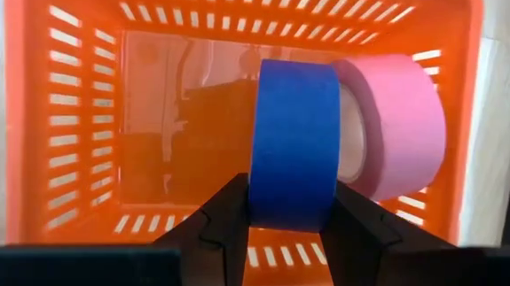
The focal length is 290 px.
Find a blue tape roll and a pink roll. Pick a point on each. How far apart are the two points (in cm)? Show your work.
Blue tape roll: pixel (298, 104), depth ≈ 8.2 cm
Pink roll: pixel (387, 81), depth ≈ 9.4 cm
Gap in the image plane ≈ 3.2 cm
Depth gap = 9.4 − 8.2 = 1.2 cm
Total distance = √(gap in the image plane² + depth gap²) = √(3.2² + 1.2²) = 3.4 cm
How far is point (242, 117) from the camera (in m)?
0.143
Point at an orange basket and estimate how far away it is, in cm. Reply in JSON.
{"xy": [137, 51], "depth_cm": 13.1}
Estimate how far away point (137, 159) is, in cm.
13.7
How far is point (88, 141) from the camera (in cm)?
11.1
